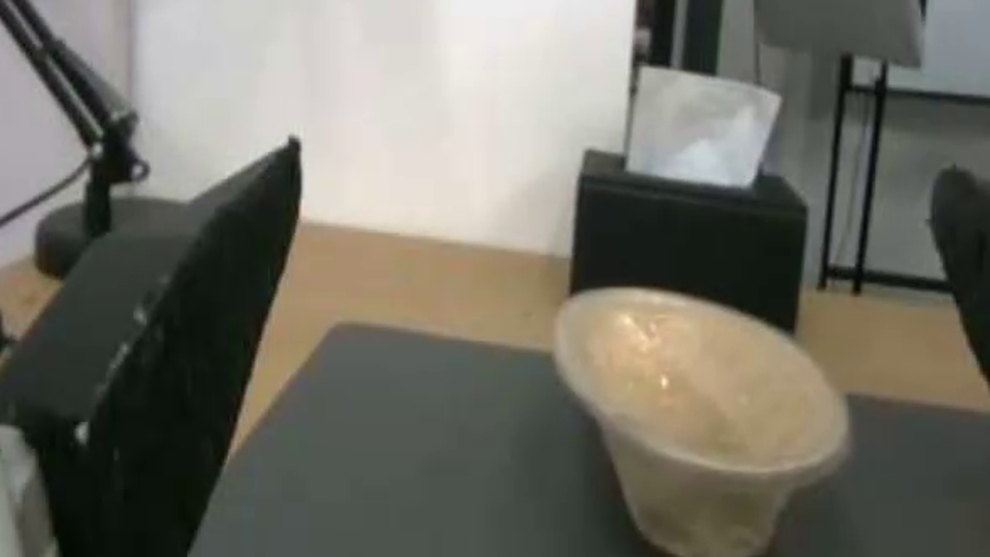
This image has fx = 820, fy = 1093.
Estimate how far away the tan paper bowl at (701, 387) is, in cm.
48.0
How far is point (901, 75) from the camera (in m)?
2.576
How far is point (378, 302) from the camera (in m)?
0.686
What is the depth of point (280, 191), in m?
0.123
